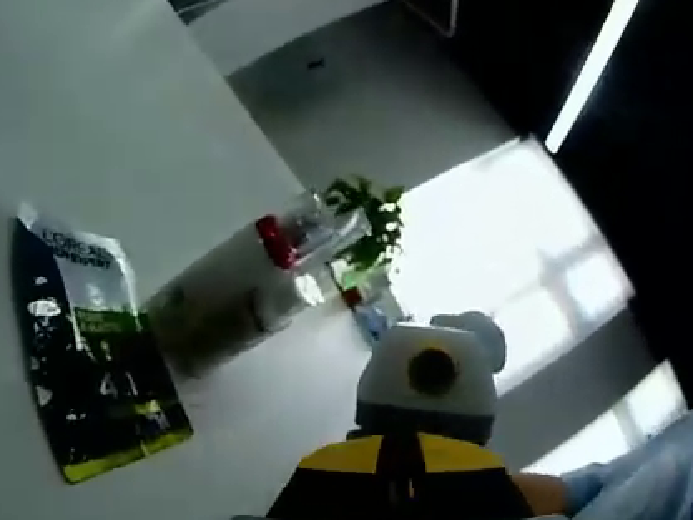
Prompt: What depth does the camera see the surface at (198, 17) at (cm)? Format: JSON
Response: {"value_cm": 204.4}

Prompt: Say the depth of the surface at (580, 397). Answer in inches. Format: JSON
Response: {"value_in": 85.7}

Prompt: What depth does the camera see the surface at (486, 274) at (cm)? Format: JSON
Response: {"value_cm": 255.4}

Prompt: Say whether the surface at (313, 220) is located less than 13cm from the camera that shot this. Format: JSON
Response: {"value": false}

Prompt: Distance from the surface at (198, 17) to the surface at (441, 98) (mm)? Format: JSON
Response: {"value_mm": 2254}

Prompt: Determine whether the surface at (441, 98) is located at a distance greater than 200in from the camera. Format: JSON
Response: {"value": false}

